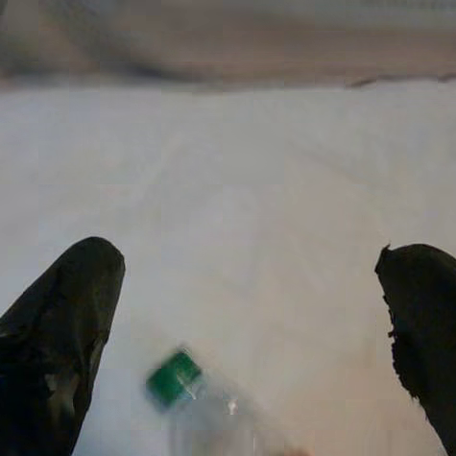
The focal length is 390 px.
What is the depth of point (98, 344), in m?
0.084
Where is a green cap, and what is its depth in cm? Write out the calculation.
Position in the image: (172, 376)
Edges: (154, 395), (193, 362)
Span in pixels = √((193 − 154)² + (395 − 362)²) = 51 px
Physical span ≈ 3.0 cm
Depth = focal length × physical span / span in pixels = 390 × 3.0 / 51 = 22.9 cm
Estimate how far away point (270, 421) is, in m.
0.251
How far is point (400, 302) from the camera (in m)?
0.091
